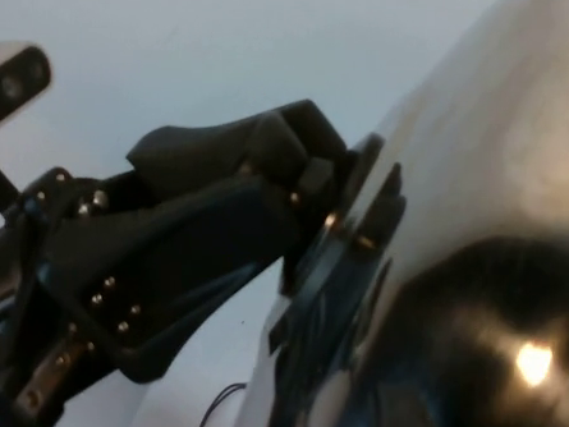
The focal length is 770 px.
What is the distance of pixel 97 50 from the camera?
76.0cm

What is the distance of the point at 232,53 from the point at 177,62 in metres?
0.058

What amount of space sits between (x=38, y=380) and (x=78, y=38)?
1.877ft

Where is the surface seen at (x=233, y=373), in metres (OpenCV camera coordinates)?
(-0.060, 0.190, 0.912)

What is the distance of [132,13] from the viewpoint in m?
0.723

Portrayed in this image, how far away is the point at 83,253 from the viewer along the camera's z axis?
0.235m

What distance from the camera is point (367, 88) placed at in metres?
0.730

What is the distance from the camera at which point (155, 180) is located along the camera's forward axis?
0.266 m

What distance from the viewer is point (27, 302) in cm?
24.1

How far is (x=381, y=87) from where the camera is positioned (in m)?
0.725

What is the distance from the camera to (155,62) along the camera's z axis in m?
0.756

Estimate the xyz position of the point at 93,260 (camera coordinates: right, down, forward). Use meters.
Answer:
(-0.058, 0.014, 0.234)

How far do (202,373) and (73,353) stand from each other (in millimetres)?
682

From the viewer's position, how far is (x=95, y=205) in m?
0.248

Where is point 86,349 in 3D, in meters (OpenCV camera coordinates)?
(-0.065, 0.045, 0.252)
